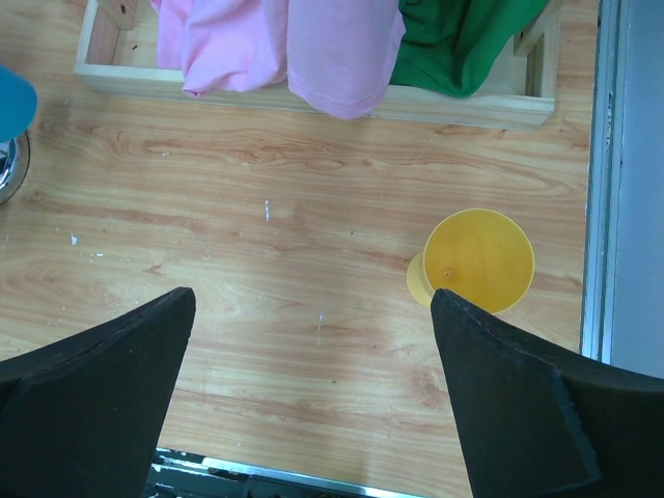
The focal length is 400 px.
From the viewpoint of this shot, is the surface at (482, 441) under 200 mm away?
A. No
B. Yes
B. Yes
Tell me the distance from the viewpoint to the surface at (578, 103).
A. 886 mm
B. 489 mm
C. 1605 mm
B. 489 mm
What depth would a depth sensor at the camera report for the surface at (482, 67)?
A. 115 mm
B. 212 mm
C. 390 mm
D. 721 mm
C. 390 mm
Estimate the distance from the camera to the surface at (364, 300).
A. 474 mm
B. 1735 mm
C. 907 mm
A. 474 mm
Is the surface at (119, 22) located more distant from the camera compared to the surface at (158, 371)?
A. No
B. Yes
B. Yes
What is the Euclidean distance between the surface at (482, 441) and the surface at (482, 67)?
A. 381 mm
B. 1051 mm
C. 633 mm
A. 381 mm
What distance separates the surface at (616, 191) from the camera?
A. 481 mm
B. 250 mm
A. 481 mm
